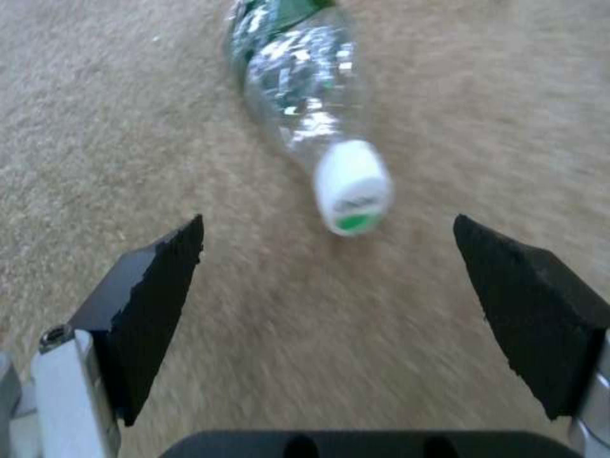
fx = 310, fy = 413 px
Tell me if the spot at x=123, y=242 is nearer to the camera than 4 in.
No
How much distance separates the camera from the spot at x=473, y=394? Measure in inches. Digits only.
6.0
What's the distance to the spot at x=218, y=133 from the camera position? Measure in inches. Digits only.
9.2
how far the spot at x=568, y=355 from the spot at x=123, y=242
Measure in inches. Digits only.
8.7
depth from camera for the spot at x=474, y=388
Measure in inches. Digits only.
6.1
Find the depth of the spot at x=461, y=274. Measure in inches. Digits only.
7.0
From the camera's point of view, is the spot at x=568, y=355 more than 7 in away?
No
